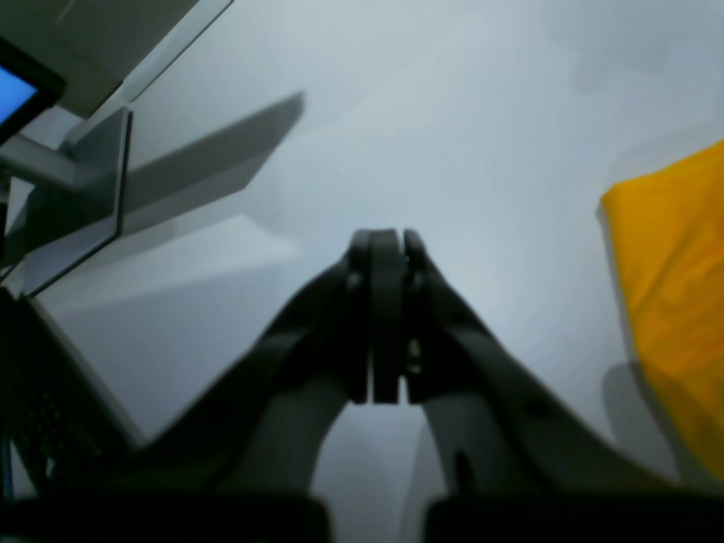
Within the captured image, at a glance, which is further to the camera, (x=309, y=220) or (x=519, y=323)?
(x=309, y=220)

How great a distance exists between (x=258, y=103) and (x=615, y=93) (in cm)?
35.6

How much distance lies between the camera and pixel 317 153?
389mm

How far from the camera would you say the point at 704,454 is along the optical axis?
0.574ft

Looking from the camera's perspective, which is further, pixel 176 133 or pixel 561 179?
pixel 176 133

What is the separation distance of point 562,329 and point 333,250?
189mm

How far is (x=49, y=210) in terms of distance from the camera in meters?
0.688

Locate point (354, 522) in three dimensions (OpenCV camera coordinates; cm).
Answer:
(-0.5, 17.4, 28.1)

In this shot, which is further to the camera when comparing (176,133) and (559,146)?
(176,133)

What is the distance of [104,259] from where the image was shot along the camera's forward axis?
556mm

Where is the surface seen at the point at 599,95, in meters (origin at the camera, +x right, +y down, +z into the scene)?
(0.148, -0.110, 0.248)

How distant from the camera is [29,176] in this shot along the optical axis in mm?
611

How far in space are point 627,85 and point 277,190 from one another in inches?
11.63

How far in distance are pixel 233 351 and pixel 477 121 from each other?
0.924ft

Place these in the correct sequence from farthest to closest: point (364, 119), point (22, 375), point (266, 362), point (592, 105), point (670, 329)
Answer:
point (22, 375) → point (364, 119) → point (592, 105) → point (670, 329) → point (266, 362)

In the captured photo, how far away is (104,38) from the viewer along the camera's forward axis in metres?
0.609

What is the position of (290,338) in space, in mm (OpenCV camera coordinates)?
(-13, 12, 76)

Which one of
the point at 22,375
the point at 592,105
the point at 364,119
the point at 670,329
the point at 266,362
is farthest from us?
the point at 22,375

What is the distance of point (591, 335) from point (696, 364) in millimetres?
49

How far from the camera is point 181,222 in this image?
479mm

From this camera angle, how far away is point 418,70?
342 mm

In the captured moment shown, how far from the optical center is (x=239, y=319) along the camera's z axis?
38.5 cm

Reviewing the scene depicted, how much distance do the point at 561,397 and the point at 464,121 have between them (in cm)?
20.3
